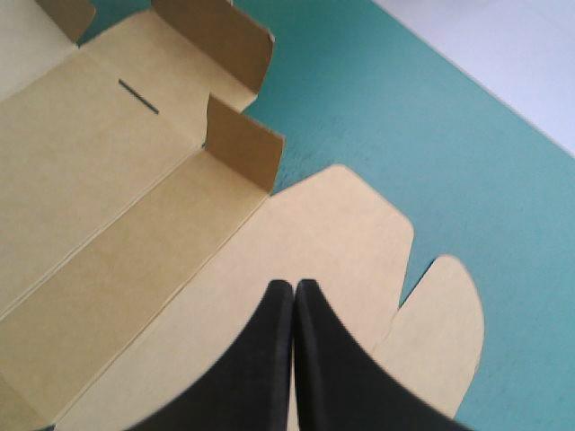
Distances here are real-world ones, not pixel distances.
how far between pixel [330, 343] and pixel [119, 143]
That's roughly 44.1 cm.

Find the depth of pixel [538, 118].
Approximately 63.6 cm.

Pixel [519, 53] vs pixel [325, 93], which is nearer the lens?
It's pixel [325, 93].

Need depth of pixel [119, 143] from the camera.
It's about 47.6 cm away.

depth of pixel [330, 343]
I'd say 8.6 cm.

